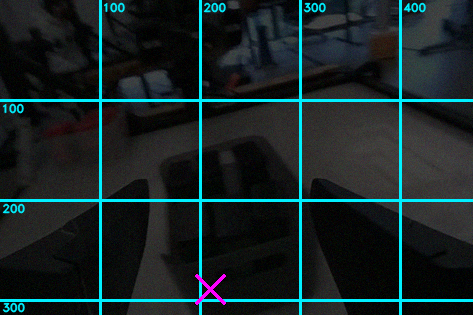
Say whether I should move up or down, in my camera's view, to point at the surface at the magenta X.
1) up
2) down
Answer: 2) down
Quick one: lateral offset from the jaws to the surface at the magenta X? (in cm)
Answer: Left: 0.8 cm
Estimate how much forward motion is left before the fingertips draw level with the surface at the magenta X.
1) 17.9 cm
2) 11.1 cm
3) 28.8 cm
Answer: 2) 11.1 cm
